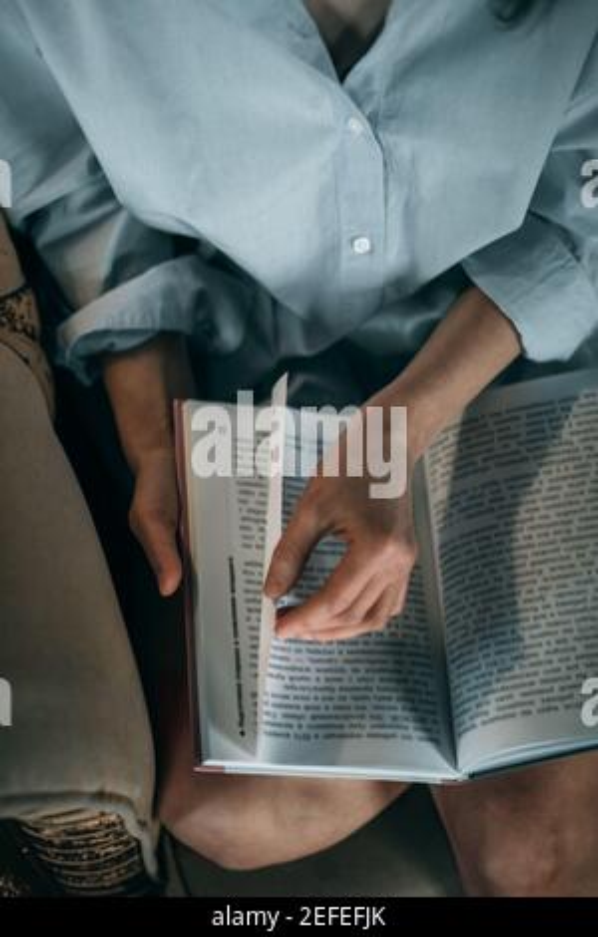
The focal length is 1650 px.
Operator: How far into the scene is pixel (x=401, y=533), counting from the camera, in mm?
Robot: 1010 millimeters
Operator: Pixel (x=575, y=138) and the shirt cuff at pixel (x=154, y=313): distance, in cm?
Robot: 29.1 centimeters
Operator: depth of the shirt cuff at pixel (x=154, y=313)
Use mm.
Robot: 1078 millimeters
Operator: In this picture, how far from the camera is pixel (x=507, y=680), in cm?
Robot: 102.1 centimeters
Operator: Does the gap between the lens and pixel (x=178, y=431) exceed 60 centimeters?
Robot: yes
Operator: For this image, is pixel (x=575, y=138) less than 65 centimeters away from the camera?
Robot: no
